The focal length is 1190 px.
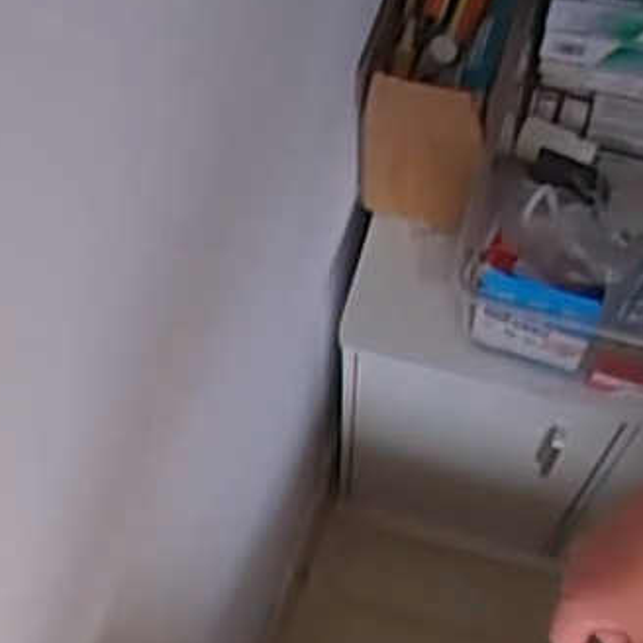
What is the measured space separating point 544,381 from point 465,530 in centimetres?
55.3

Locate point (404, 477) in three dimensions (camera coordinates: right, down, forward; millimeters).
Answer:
(106, 198, 1495)

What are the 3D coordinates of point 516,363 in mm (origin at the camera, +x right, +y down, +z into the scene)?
(170, 37, 1031)

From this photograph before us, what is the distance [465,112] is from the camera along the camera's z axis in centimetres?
95.8

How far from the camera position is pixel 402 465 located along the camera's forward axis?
4.881ft

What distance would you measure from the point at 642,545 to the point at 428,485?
0.91 m

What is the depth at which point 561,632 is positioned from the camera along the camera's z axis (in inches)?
25.17

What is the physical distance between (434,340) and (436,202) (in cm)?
12.3

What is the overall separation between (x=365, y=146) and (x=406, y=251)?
5.09 inches

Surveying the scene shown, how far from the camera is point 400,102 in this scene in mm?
956

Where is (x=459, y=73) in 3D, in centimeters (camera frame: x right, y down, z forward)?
(11.1, -19.7, 97.1)

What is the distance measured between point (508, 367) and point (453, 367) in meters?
0.05

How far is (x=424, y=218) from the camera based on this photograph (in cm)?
109.2

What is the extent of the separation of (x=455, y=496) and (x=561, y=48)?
65.2 cm

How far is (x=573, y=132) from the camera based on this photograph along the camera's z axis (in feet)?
3.62

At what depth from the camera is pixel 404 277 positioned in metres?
1.09

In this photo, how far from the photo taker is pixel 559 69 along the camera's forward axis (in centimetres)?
109.5

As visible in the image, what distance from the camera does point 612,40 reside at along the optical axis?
1.03 m
